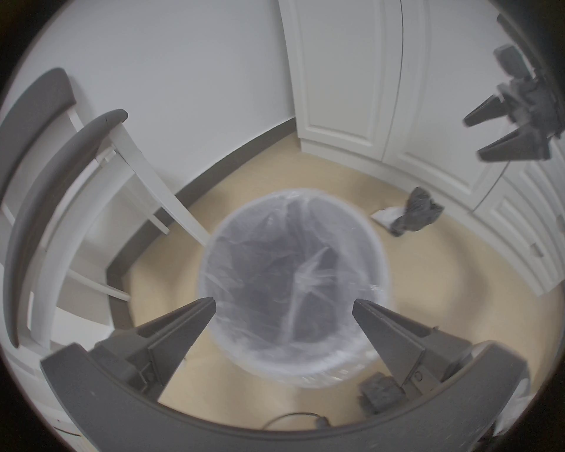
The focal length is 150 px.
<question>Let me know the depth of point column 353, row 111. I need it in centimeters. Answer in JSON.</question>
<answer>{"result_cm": 42.0}</answer>
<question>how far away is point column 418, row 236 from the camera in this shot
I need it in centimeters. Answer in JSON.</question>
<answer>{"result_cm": 39.0}</answer>
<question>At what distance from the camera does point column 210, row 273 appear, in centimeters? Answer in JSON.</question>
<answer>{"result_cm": 18.2}</answer>
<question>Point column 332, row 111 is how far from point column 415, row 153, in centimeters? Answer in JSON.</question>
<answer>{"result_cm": 33.1}</answer>
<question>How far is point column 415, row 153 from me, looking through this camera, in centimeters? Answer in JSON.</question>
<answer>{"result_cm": 37.3}</answer>
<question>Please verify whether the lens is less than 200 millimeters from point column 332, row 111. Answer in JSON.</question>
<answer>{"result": false}</answer>
